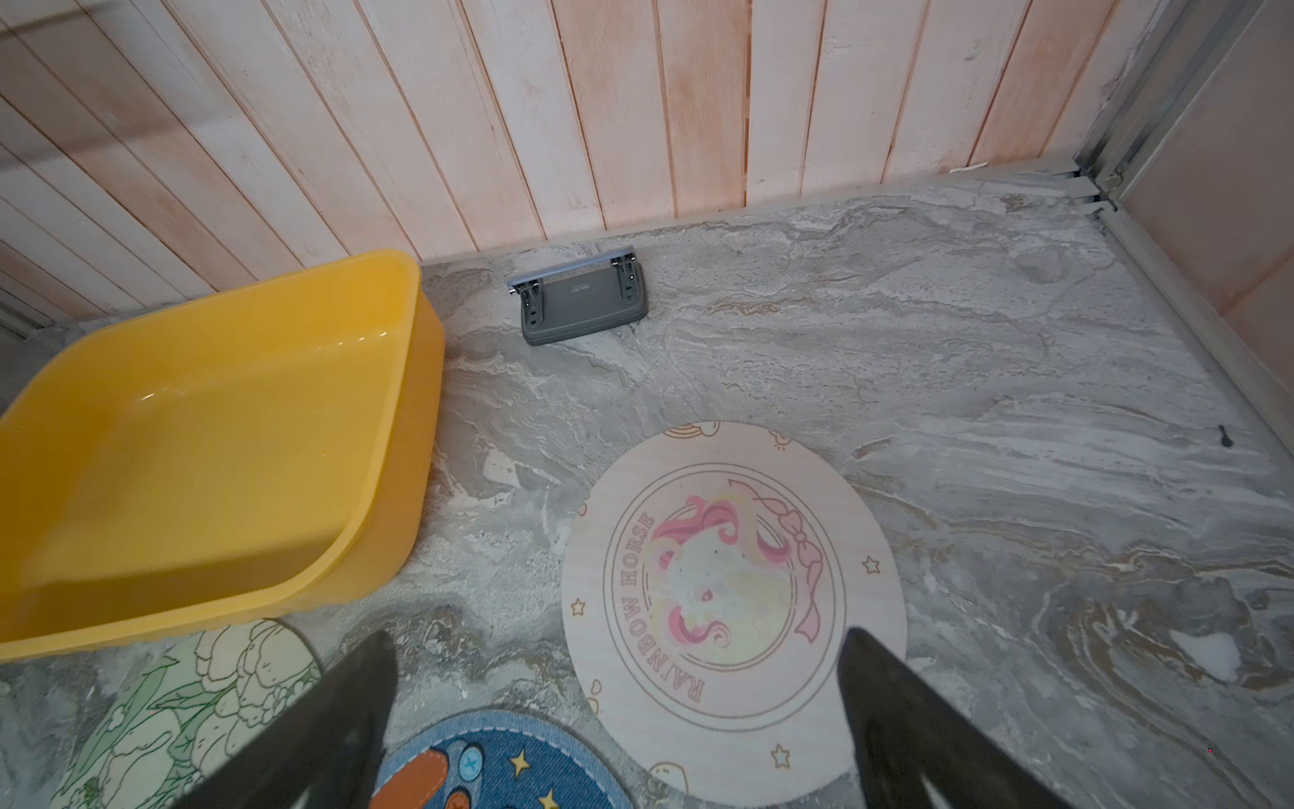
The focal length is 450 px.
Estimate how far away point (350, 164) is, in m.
0.42
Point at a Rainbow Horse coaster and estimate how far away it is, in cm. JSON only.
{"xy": [736, 596], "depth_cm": 24.5}
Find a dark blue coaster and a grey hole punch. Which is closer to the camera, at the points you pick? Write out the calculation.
Dark blue coaster: pixel (490, 764), depth ≈ 23.0 cm
Grey hole punch: pixel (582, 304), depth ≈ 36.6 cm
Compare the depths: 23.0 < 36.6
Closer to the camera: dark blue coaster
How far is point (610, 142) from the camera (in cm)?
38.3
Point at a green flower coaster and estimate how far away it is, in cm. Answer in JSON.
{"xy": [196, 706], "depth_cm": 28.1}
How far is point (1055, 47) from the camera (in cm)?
30.8
